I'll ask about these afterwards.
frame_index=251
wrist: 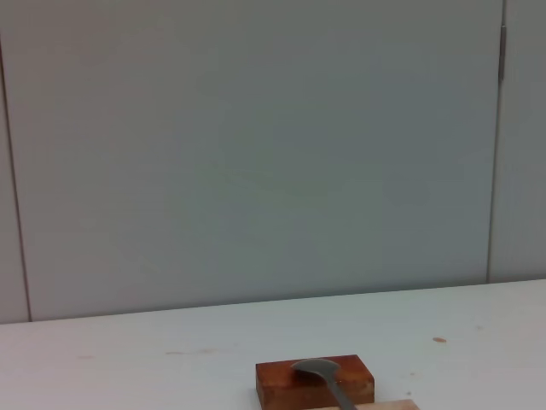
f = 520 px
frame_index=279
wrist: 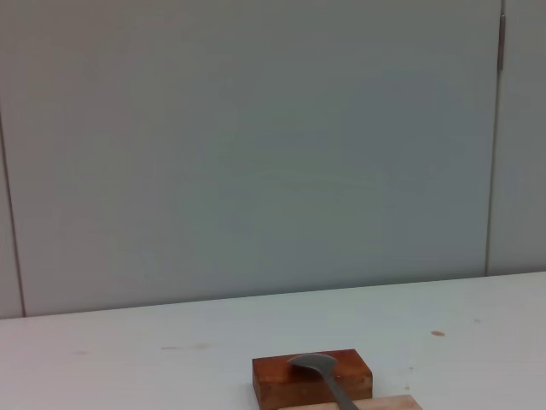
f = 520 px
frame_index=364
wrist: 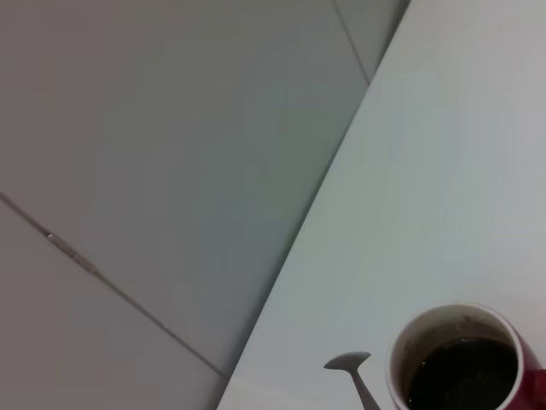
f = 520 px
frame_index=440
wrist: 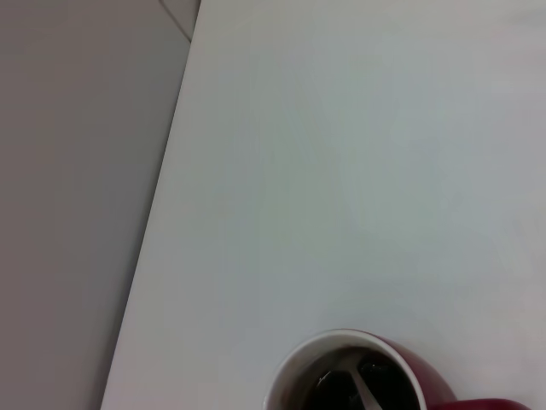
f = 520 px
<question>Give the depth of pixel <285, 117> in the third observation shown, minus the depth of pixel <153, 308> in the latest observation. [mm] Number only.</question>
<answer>119</answer>
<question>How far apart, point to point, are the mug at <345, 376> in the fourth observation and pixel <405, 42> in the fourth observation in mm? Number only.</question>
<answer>276</answer>
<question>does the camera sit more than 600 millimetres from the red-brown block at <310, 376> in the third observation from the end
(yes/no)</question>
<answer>No</answer>
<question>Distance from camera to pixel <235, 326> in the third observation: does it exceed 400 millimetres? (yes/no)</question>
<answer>Yes</answer>
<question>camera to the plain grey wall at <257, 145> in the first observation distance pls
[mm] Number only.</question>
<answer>419</answer>
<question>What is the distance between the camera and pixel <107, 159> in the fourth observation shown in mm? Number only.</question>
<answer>439</answer>
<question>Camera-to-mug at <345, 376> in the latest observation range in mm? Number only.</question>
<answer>295</answer>
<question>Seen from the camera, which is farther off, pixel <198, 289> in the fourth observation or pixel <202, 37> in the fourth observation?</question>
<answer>pixel <202, 37> in the fourth observation</answer>
